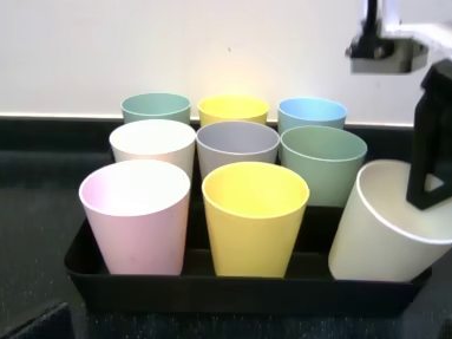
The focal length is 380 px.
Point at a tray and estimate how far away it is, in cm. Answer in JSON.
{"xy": [102, 284], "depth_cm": 26.3}
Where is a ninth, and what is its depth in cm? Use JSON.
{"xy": [397, 230], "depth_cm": 23.5}
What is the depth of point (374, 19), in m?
0.232
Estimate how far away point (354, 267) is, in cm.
27.5
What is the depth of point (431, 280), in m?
0.323
